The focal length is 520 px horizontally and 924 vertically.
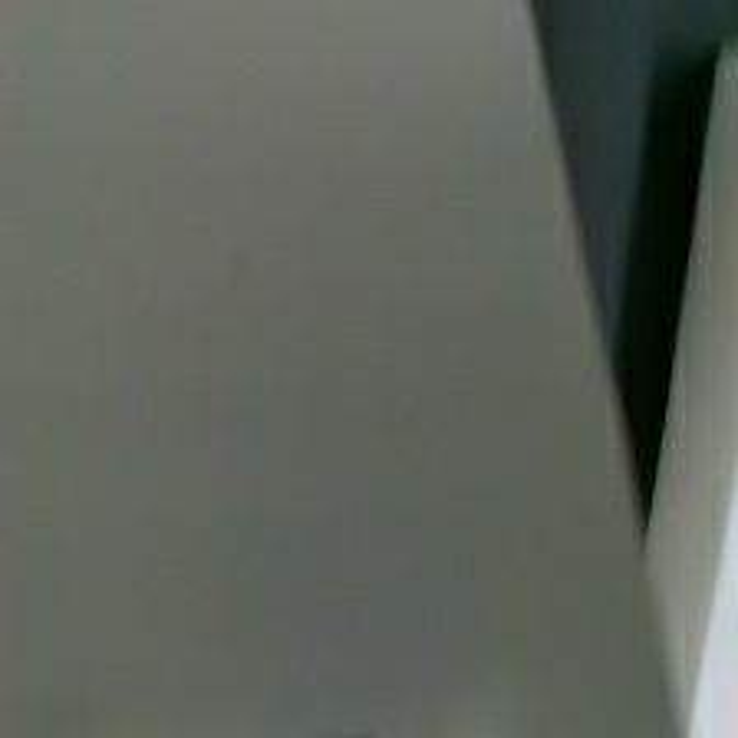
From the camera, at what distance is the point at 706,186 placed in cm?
14.8

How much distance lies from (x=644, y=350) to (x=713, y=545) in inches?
1.41

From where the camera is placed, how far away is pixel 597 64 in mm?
144

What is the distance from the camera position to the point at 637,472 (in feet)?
0.436

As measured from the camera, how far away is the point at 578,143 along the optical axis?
0.147 m

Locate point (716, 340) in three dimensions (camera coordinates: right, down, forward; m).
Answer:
(0.093, -0.003, 0.141)

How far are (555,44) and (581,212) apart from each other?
0.091 feet

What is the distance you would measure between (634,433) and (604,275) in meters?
0.028

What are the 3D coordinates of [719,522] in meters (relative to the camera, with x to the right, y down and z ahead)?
(0.092, 0.024, 0.138)

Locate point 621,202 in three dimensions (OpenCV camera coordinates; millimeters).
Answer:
(71, -26, 150)

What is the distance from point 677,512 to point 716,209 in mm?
50

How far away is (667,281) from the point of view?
0.155 metres

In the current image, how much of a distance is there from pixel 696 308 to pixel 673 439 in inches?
0.90

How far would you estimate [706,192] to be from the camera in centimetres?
14.7

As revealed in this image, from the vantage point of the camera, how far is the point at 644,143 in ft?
0.485

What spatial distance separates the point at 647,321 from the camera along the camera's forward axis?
157 mm

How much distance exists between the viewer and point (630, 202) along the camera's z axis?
0.150 m
